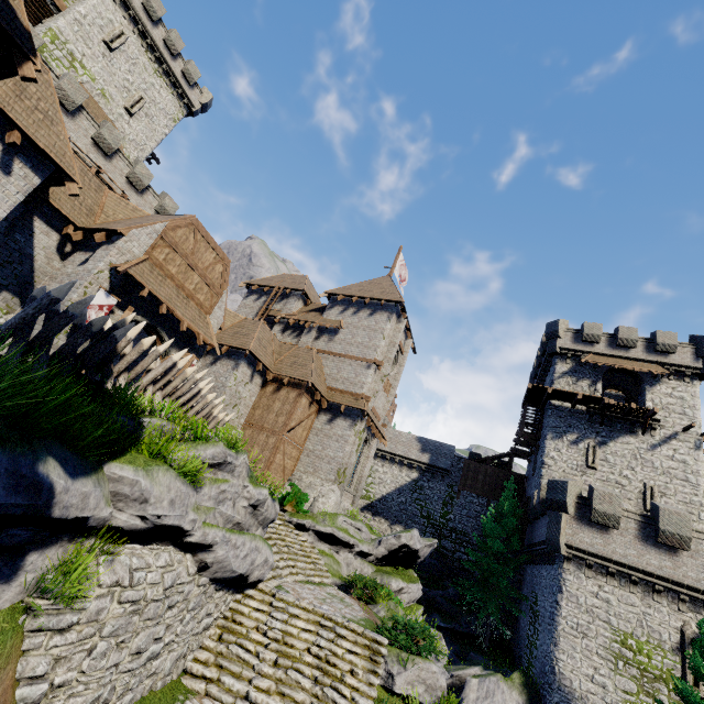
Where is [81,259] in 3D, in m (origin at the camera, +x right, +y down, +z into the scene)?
(-10.96, -3.77, 14.29)

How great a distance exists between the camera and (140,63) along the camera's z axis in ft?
104

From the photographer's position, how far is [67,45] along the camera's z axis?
26.9 metres

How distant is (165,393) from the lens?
10641 mm

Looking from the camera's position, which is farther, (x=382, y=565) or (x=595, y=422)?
(x=595, y=422)

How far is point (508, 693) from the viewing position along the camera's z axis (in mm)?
17812

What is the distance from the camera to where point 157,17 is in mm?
31531

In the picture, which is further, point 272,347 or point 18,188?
point 272,347

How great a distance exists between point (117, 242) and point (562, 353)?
3268cm

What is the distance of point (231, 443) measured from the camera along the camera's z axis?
962 centimetres

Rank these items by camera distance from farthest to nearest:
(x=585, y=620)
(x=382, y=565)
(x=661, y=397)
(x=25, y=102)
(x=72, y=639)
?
(x=661, y=397) → (x=382, y=565) → (x=585, y=620) → (x=25, y=102) → (x=72, y=639)

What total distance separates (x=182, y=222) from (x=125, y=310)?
5.08 meters

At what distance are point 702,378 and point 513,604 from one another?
22.5 metres

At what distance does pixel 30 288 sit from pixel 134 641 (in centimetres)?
1365

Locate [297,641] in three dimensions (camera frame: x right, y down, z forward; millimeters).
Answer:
(-1644, 8749, 10625)

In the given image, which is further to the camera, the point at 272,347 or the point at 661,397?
the point at 661,397

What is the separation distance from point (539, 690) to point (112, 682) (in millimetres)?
21496

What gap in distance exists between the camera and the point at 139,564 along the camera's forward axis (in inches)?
274

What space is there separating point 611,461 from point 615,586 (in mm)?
10046

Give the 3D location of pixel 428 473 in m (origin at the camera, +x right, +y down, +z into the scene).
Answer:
(7.91, 12.57, 36.41)

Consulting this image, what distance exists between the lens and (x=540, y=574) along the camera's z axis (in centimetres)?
2330

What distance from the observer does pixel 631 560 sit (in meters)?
18.6

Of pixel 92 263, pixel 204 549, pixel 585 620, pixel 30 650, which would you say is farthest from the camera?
pixel 585 620
